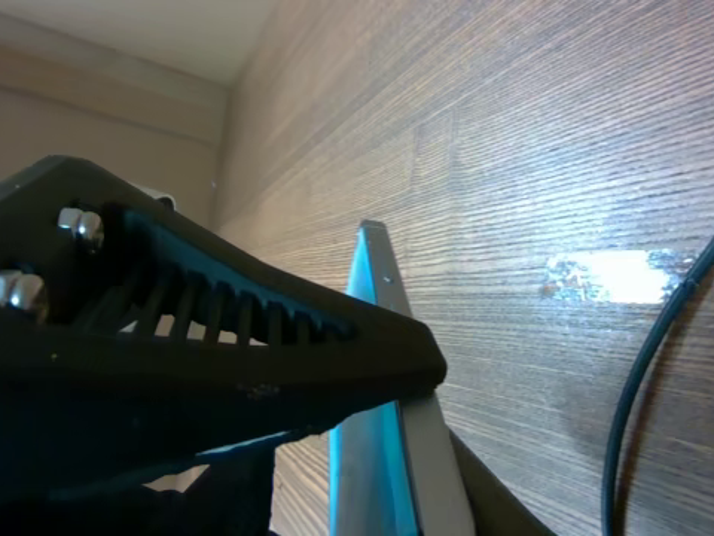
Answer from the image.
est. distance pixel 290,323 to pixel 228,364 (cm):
2.2
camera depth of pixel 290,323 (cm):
8.3
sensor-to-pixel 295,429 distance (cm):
6.7
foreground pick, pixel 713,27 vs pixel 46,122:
pixel 713,27
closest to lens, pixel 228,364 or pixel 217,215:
pixel 228,364
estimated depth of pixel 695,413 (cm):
14.3
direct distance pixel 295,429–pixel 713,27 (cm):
18.0
